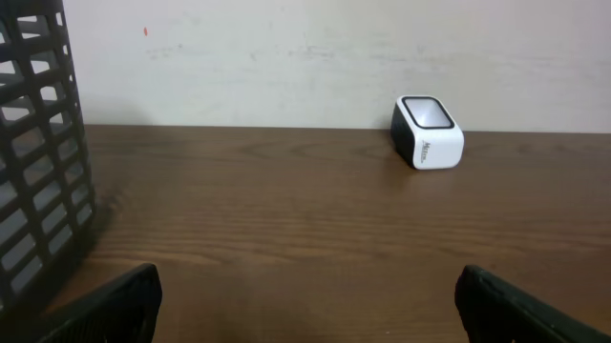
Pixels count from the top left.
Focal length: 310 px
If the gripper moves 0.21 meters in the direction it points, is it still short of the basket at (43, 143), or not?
no
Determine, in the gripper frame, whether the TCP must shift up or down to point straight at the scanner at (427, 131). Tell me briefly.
It's down in the gripper's frame.
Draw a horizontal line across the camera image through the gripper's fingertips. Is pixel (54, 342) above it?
No.
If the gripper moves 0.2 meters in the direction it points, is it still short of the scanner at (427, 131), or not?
yes
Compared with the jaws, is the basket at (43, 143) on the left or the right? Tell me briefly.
Going by the photo, left.
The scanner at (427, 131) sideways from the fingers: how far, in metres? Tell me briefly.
Estimate: 0.185 meters to the right.
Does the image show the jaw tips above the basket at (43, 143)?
No.
